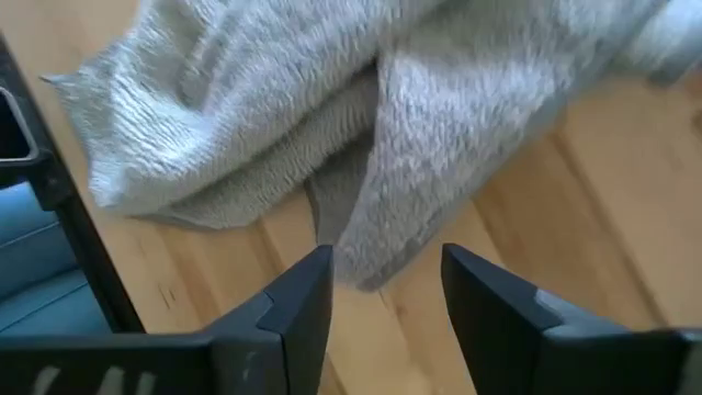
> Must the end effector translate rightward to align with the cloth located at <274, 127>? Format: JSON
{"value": false}
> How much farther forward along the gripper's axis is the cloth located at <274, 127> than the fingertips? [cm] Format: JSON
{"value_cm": 3.7}
